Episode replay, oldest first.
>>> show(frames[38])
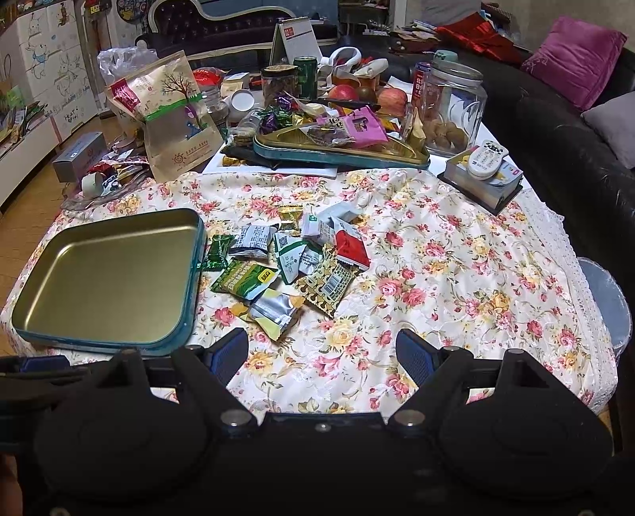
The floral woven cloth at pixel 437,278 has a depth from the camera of 328 millimeters.
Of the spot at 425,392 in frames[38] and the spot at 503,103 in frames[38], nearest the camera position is the spot at 425,392 in frames[38].
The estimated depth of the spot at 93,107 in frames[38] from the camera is 1707 millimeters.
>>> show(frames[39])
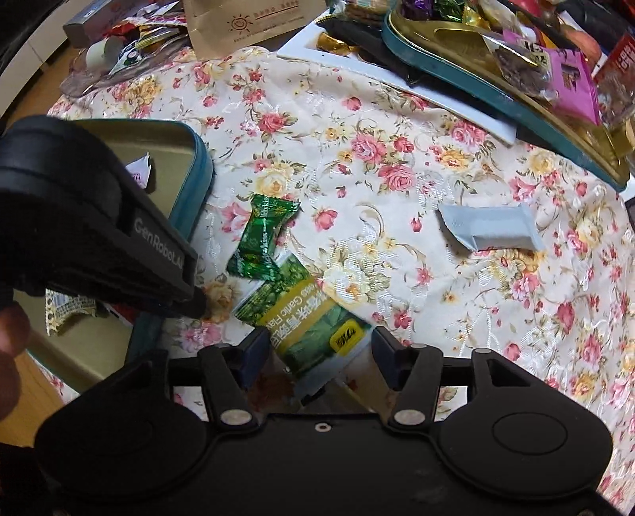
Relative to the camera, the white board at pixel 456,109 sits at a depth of 200 millimeters.
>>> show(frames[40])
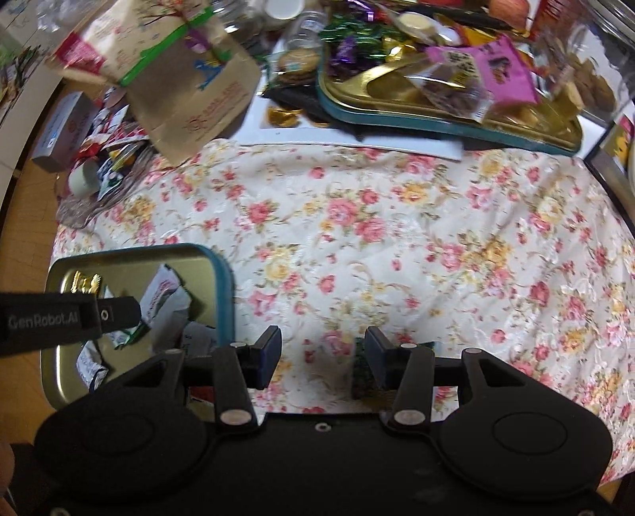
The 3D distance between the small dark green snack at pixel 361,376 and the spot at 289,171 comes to 195 millimeters.
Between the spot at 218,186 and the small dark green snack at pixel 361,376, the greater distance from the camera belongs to the spot at 218,186.
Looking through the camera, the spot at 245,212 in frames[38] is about 406 millimeters away.
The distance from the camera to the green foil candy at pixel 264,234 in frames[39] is 175 millimeters.
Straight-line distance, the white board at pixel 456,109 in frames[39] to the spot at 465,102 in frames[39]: 15 millimeters.
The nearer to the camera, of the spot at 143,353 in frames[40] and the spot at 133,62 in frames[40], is the spot at 133,62 in frames[40].
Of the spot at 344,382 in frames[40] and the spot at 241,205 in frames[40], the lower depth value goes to the spot at 344,382 in frames[40].
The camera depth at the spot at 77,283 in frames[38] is 313 millimeters.
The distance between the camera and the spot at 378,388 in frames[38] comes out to 247 millimeters.
